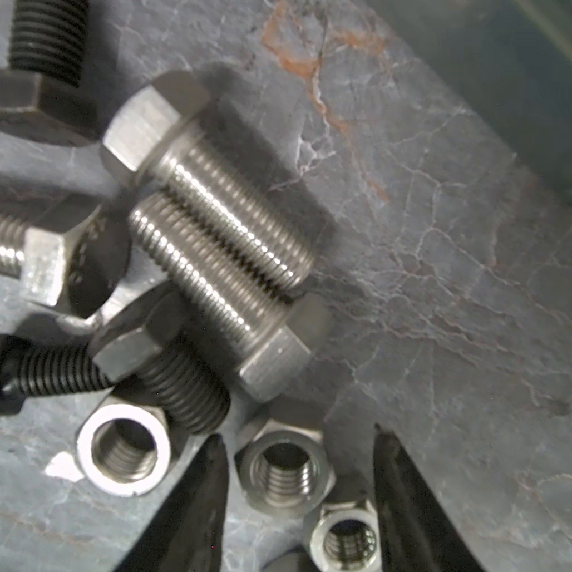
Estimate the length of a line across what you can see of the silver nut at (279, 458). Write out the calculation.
Physical span ≈ 2.3 cm
Endpoints: (237, 468), (324, 449)
Apparent span = √((324 - 237)² + (468 - 449)²) = 89 px
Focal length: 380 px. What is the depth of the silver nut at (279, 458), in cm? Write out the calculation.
Depth = focal length × physical span / apparent span = 380 × 2.3 / 89 = 9.8 cm
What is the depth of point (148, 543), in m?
0.062
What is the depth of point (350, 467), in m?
0.108
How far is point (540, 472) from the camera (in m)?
0.109
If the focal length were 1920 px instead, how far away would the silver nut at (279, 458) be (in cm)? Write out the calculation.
Depth = focal length × physical span / apparent span = 1920 × 2.3 / 89 = 49.6 cm
